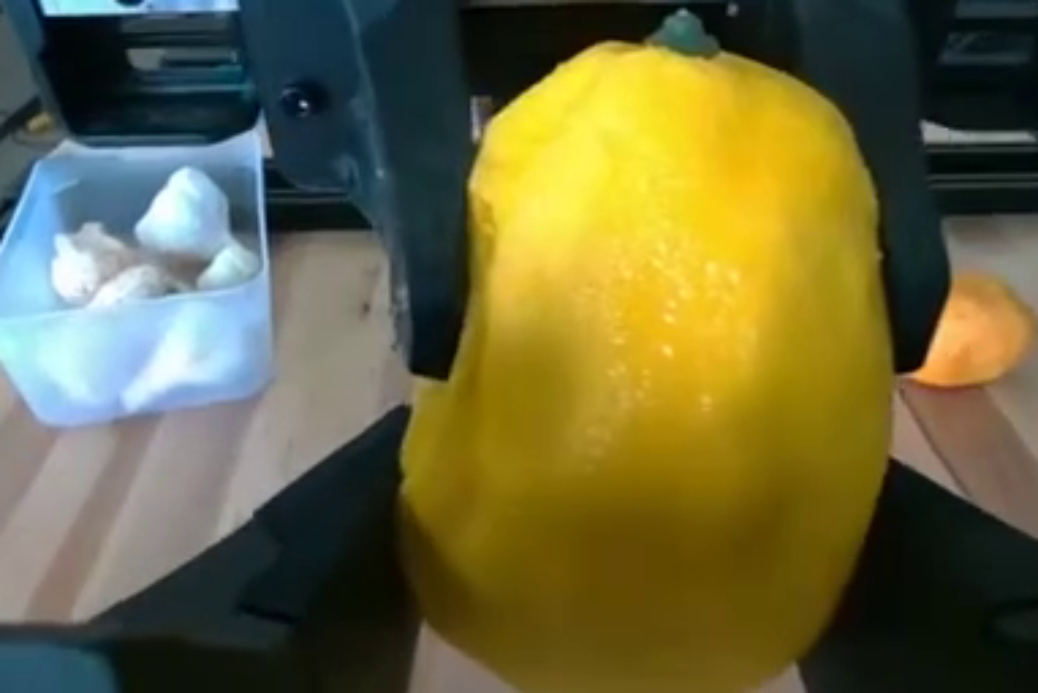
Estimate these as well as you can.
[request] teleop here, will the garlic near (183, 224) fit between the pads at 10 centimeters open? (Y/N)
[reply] Y
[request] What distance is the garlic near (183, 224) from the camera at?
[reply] 50.0 centimeters
